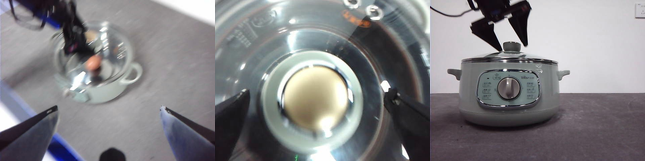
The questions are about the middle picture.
- In this image, is the knob near (314,98) narrower than 80 mm?
= Yep.
